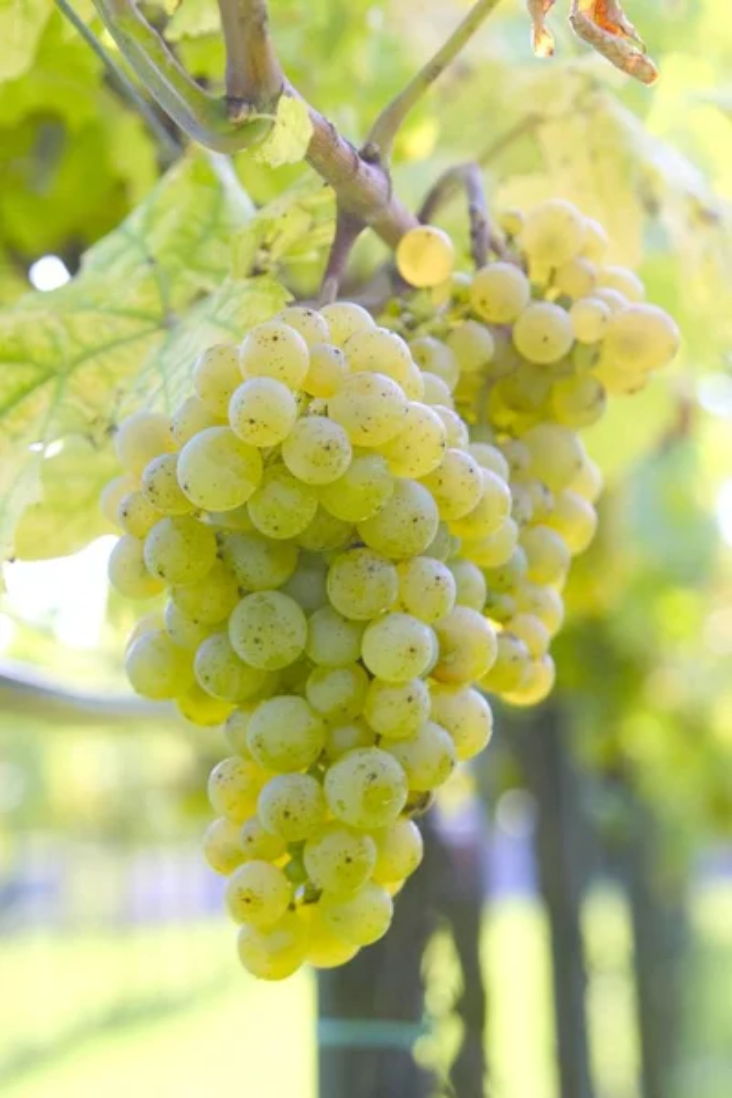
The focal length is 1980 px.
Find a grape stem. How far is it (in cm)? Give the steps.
Location: (476, 209)
Edges: (443, 172), (500, 257)
Apparent size = √((500 − 443)² + (257 − 172)²) = 102 px
True size ≈ 2.6 cm
Depth = focal length × true size / apparent size = 1980 × 2.6 / 102 = 50.5 cm
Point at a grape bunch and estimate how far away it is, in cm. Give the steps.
Location: (312, 615)
Edges: (301, 308), (328, 961)
Apparent size = √((328 − 301)² + (961 − 308)²) = 654 px
True size ≈ 13.7 cm
Depth = focal length × true size / apparent size = 1980 × 13.7 / 654 = 41.5 cm
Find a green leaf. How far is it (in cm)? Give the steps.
Location: (286, 134)
Edges: (271, 167), (301, 99)
Apparent size = √((301 − 271)² + (167 − 99)²) = 74 px
True size ≈ 1.5 cm
Depth = focal length × true size / apparent size = 1980 × 1.5 / 74 = 40.1 cm
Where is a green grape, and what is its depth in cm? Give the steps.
Location: (218, 469)
Edges: (183, 447), (253, 491)
Apparent size = √((253 − 183)² + (491 − 447)²) = 83 px
True size ≈ 1.7 cm
Depth = focal length × true size / apparent size = 1980 × 1.7 / 83 = 40.6 cm
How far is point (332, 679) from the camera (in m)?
0.417
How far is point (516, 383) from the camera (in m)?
0.499
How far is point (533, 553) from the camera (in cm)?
49.5
